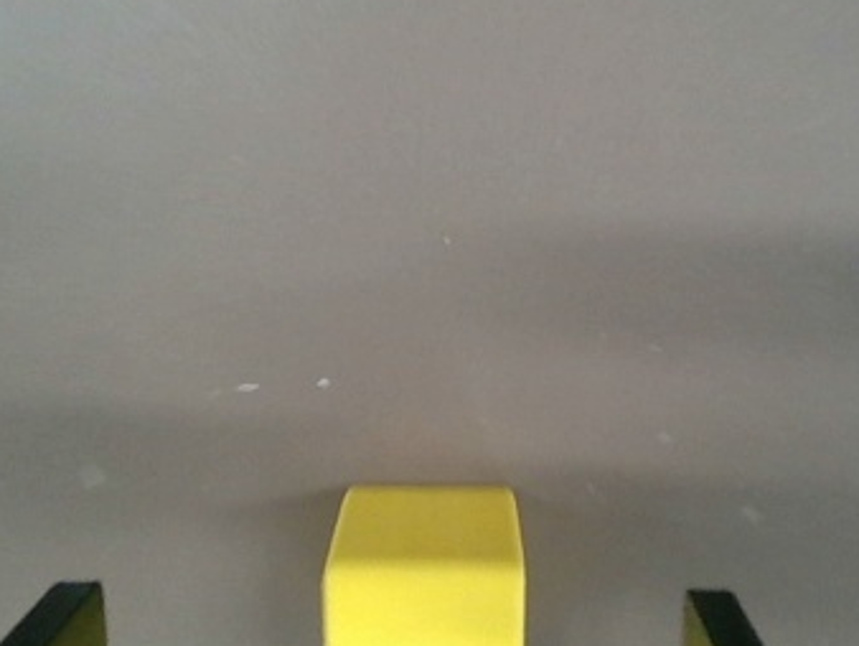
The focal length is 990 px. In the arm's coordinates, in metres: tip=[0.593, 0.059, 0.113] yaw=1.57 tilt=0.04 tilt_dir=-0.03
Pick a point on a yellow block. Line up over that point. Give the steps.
Yellow block: at (425, 558)
Spot straight below the gripper: (427, 400)
Error right in the picture ≈ 0.000 m
Error up in the picture ≈ -0.028 m
Picture right, in the arm's axes = (cos(yaw), sin(yaw)) = (cos(1.57), sin(1.57)) = (0.001, 1.000)
Picture up, in the arm's axes = (-sin(yaw), cos(yaw)) = (-1.000, 0.001)
Move = error right × picture right + error up × picture up = 0.000 × (0.001, 1.000) + (-0.028) × (-1.000, 0.001) = (0.028, 0.000) m
Goal = tip + move = (0.593, 0.059) + (0.028, 0.000) = (0.621, 0.059) m
Distance to move = √(0.028² + 0.000²) = 0.028 m
Already lined up (within 0.02 m)? 0.028 ≥ 0.02, so no
